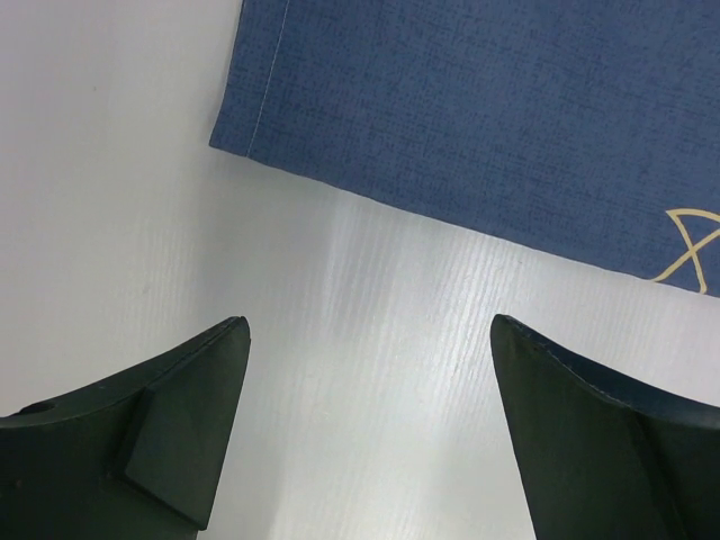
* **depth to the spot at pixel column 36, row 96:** 220 millimetres
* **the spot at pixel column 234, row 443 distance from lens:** 265 millimetres
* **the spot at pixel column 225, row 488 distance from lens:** 269 millimetres
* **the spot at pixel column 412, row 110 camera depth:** 239 millimetres
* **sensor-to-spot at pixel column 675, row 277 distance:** 276 millimetres
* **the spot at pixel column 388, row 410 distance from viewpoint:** 273 millimetres
